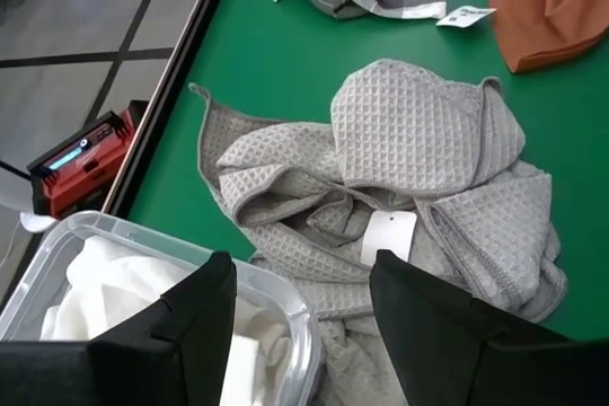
If the camera pans right, does the dark grey waffle towel located at (416, 148) leave the frame earlier or later than whatever is at the centre right now?
[a] later [b] earlier

a

To approach the white tag located at (391, 224) from its side facing toward the gripper, should you come in from the left or right, in the camera's view?
[a] right [b] left

b

